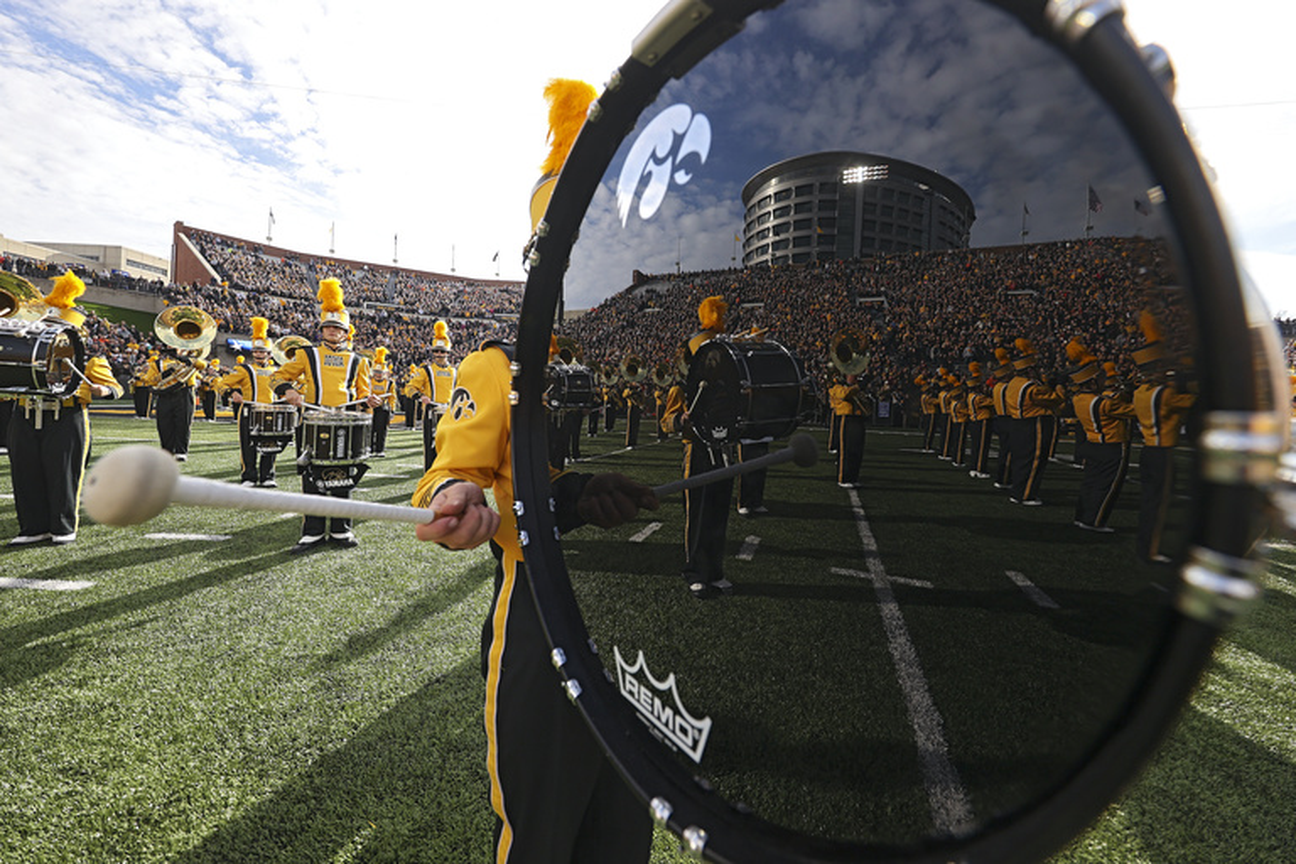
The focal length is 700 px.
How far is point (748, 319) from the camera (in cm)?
80.0
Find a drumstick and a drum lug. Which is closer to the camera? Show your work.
Drumstick: pixel (164, 485), depth ~ 57.8 cm
Drum lug: pixel (1219, 586), depth ~ 41.9 cm
Comparison: 41.9 < 57.8
Closer: drum lug
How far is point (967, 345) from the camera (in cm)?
72.3
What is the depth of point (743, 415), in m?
0.808
